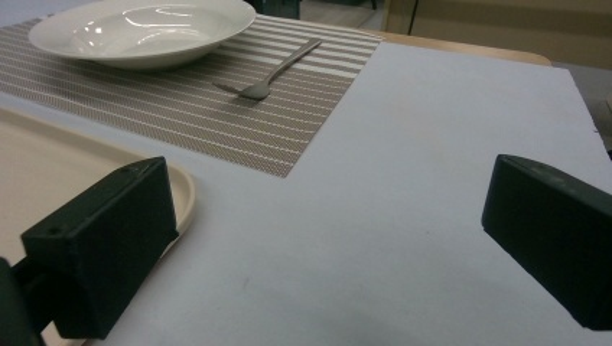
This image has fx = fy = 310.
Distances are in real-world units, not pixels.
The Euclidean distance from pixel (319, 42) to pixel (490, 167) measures 0.25 m.
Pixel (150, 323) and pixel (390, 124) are 0.20 m apart.
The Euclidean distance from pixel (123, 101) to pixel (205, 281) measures 0.20 m.
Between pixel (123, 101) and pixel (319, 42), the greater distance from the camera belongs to pixel (319, 42).
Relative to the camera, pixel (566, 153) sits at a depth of 0.21 m.
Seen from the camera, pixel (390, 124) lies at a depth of 0.24 m.
